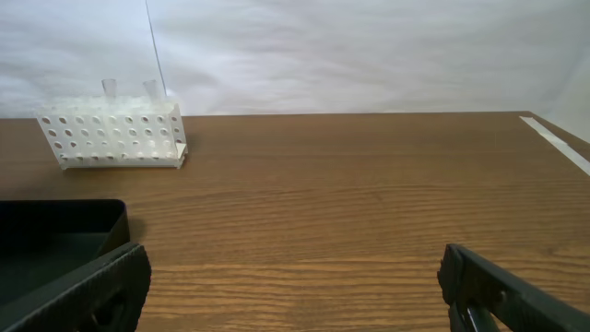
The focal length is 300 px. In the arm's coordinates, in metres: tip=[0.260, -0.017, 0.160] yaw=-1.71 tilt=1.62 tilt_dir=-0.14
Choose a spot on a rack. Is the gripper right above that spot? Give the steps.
Rack: at (116, 136)
Going straight down, the gripper lands: below the picture
Error right in the picture ≈ -0.272 m
Error up in the picture ≈ 0.301 m
Picture right, in the arm's axes = (cos(yaw), sin(yaw)) = (cos(-1.71), sin(-1.71)) = (-0.139, -0.990)
Picture up, in the arm's axes = (-sin(yaw), cos(yaw)) = (0.990, -0.139)
Move = error right · picture right + error up · picture up = -0.272 · (-0.139, -0.990) + 0.301 · (0.990, -0.139) = (0.336, 0.227) m
Goal = tip + move = (0.260, -0.017) + (0.336, 0.227) = (0.596, 0.210) m
Distance to move = √(0.336² + 0.227²) = 0.405 m
Lined up (within 0.02 m)? 0.405 ≥ 0.02, so no
